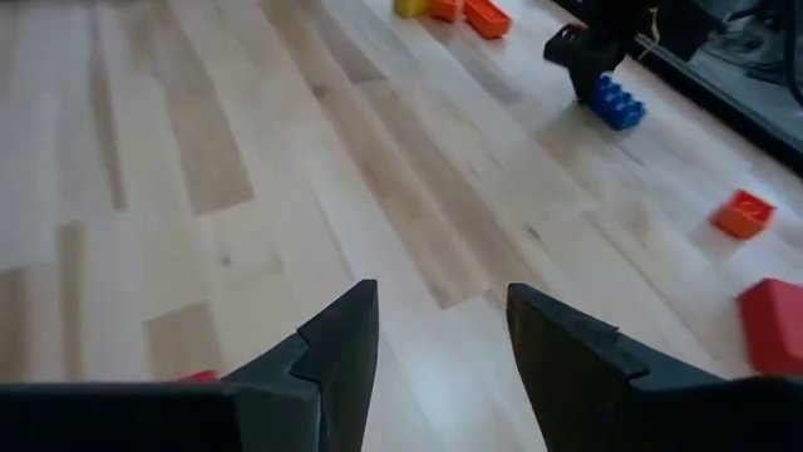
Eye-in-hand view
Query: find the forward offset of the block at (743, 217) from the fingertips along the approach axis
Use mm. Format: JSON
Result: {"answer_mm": 220}
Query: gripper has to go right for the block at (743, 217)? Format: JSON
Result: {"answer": true}
